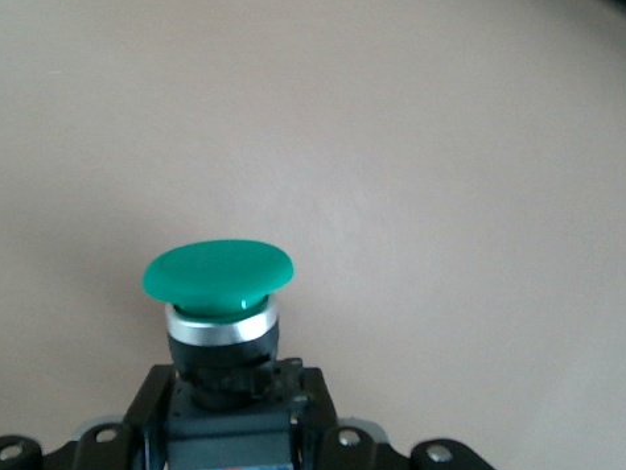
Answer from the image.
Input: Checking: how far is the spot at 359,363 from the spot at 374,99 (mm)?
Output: Approximately 195 mm
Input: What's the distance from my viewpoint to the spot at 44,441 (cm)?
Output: Approximately 35.2 cm
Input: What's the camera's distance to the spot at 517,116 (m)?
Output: Approximately 0.395 m
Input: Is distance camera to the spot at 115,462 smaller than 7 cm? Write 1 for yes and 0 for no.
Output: 0
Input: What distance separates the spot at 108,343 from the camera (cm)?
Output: Approximately 35.9 cm
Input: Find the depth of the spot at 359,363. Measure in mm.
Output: Approximately 379 mm
